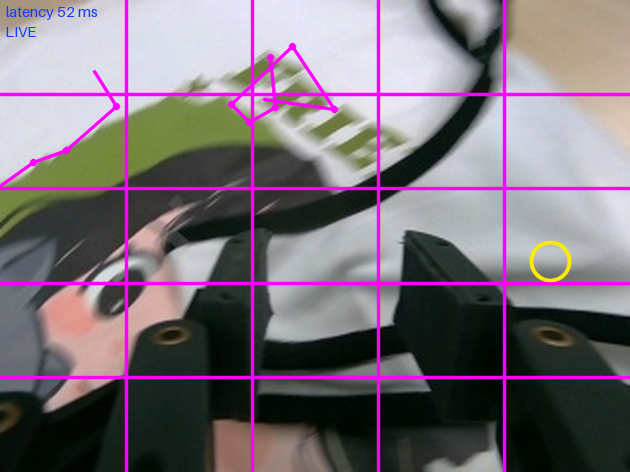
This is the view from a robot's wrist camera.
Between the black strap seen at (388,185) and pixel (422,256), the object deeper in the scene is the black strap seen at (388,185).
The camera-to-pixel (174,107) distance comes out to 7 inches.
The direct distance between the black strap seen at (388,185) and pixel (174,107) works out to 4 inches.
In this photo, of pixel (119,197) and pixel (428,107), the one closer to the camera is pixel (119,197).
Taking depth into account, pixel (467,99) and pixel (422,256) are 5 inches apart.
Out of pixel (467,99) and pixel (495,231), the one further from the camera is pixel (467,99).
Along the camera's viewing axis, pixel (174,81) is 7 inches out.
